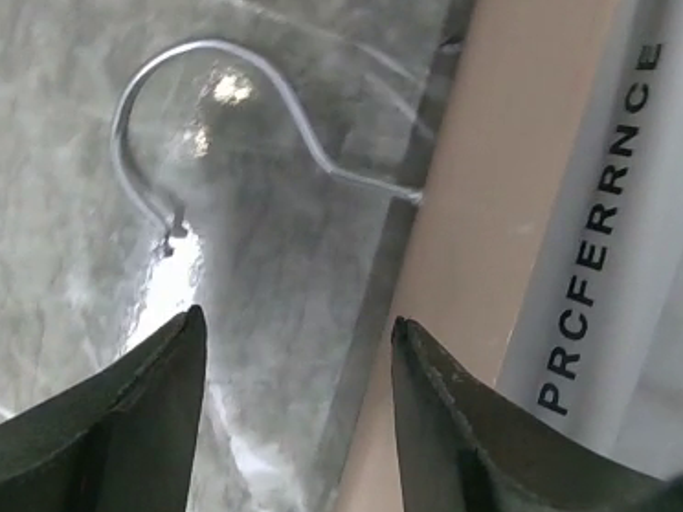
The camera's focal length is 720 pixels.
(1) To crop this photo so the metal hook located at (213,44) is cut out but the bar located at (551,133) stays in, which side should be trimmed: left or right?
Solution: left
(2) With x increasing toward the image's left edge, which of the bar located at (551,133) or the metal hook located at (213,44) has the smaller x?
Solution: the bar
